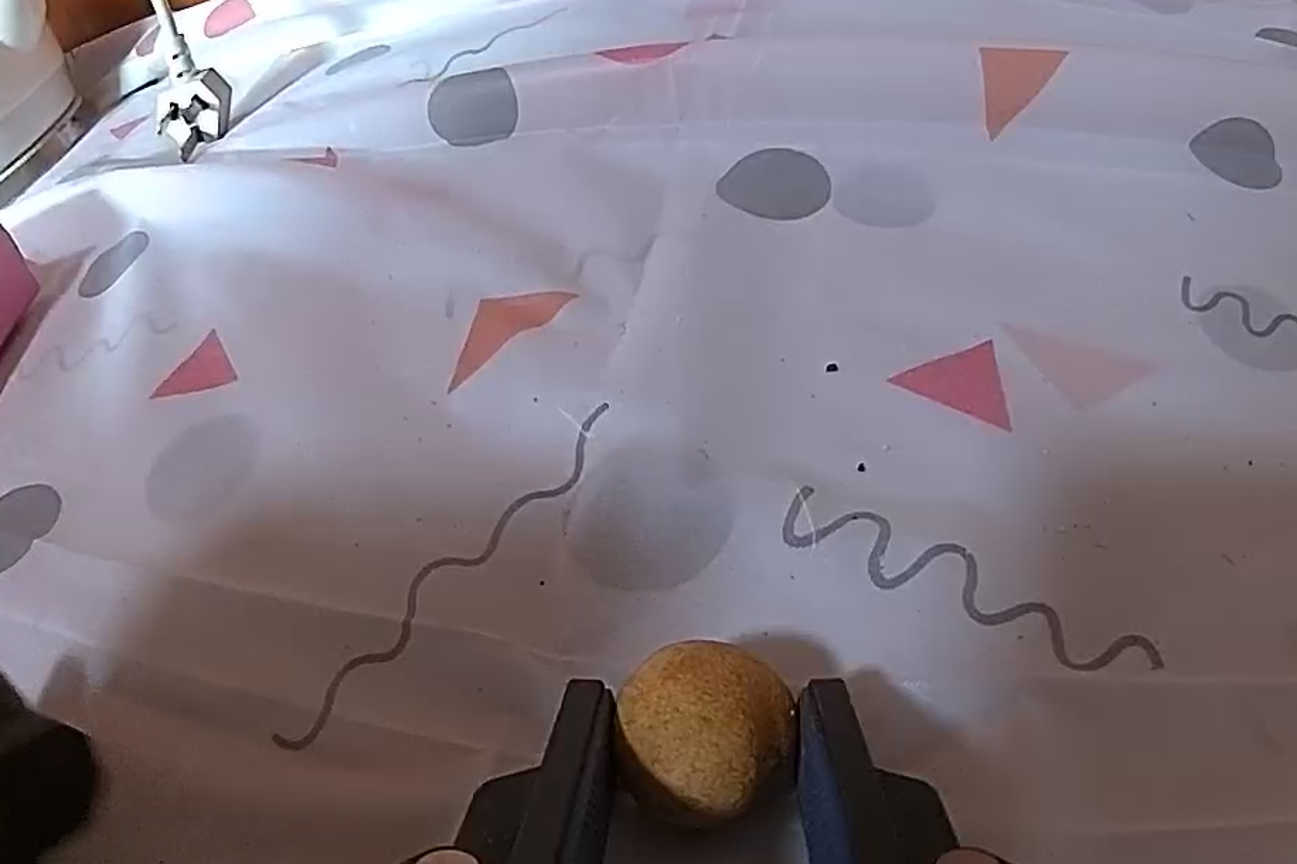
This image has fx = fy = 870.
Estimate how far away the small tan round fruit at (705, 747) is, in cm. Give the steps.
Physical size ≈ 2.5 cm
Edges: (705, 640), (705, 825)
Size in pixels = 825 - 640 = 185 px
Distance = focal length × physical size / size in pixels = 870 × 2.5 / 185 = 11.8 cm
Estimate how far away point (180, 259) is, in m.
0.229
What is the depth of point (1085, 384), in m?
0.165
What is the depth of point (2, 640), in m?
0.139
